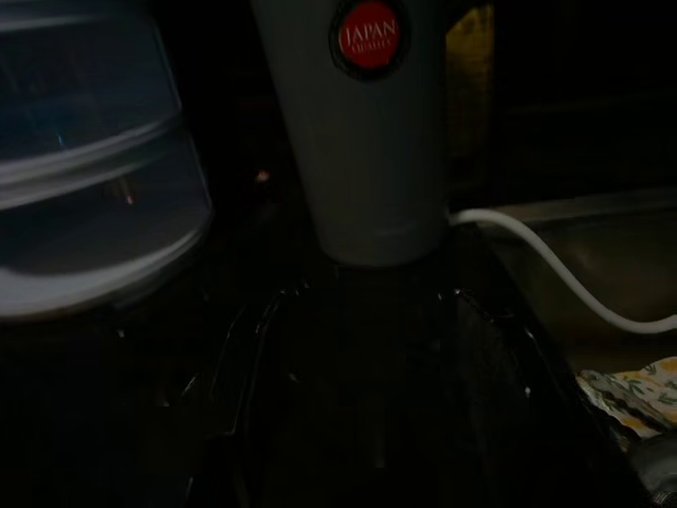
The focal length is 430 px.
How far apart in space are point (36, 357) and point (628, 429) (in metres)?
0.495

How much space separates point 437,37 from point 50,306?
1.127 ft

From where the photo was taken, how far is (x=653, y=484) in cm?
28.1

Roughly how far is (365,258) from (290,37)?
161mm

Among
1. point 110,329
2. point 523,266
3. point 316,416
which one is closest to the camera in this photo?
point 316,416

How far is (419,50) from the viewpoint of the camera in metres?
0.261

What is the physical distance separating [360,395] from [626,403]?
32.4 cm

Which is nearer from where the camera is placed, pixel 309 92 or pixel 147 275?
pixel 309 92

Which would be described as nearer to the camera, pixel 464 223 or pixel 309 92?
pixel 309 92

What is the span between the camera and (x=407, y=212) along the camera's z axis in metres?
0.314

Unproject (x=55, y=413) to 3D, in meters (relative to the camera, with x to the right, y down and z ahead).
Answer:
(-0.172, 0.097, 0.255)

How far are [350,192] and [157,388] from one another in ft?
0.590

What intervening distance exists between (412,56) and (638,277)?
1.131ft

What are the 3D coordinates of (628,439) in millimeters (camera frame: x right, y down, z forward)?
(259, 166, 377)

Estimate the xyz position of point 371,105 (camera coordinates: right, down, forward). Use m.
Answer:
(0.020, -0.093, 0.267)

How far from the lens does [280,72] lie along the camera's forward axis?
0.886 ft

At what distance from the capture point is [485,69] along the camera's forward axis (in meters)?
0.394

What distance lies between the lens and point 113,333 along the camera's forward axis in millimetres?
313

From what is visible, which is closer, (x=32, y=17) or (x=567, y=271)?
(x=32, y=17)

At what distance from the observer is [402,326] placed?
0.906 feet

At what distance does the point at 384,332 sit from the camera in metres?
0.273

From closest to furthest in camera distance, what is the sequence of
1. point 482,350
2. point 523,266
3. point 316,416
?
1. point 482,350
2. point 316,416
3. point 523,266

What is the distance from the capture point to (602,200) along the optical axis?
41.5 centimetres
